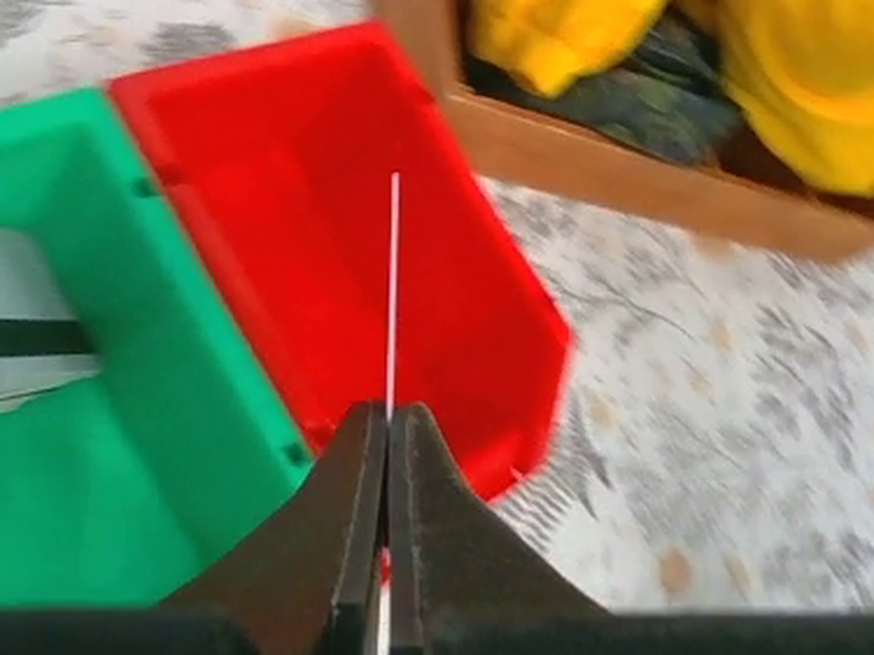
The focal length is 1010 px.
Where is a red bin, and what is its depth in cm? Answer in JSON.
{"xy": [280, 127], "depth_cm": 39.5}
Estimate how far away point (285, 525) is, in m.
0.097
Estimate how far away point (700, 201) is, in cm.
54.0
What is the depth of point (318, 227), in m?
0.418
